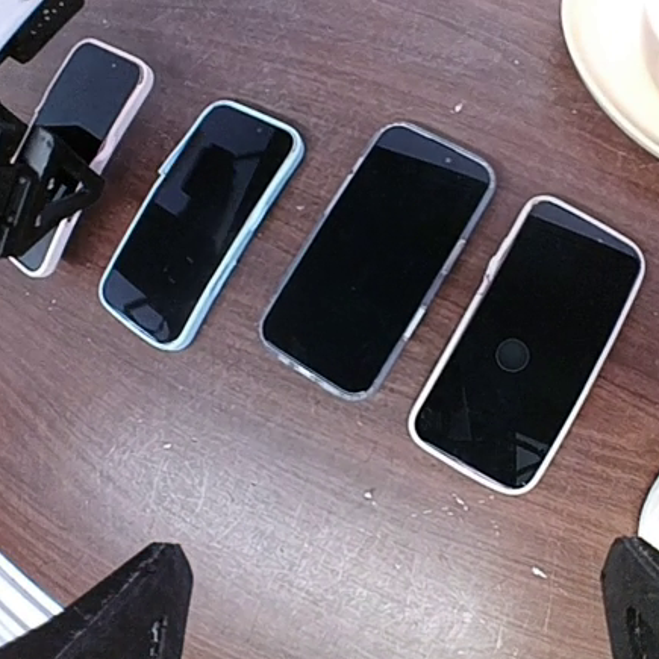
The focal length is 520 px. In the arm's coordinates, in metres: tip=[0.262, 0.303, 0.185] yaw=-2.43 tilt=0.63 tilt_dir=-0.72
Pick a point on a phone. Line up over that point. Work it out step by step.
Phone: pixel (497, 406)
Going straight down, the gripper lands at: (428, 475)
Error right in the image ≈ 0.036 m
Error up in the image ≈ 0.036 m
Image right, in the arm's axes = (cos(yaw), sin(yaw)) = (cos(-2.43), sin(-2.43)) = (-0.757, -0.653)
Image up, in the arm's axes = (-sin(yaw), cos(yaw)) = (0.653, -0.757)
Move = error right * image right + error up * image up = 0.036 * (-0.757, -0.653) + 0.036 * (0.653, -0.757) = (-0.004, -0.051) m
Goal = tip + move = (0.262, 0.303) + (-0.004, -0.051) = (0.258, 0.252) m
Distance to move = sqrt((-0.004)^2 + (-0.051)^2) = 0.051 m
Already lined up (within 0.02 m)? 0.051 >= 0.02, so no
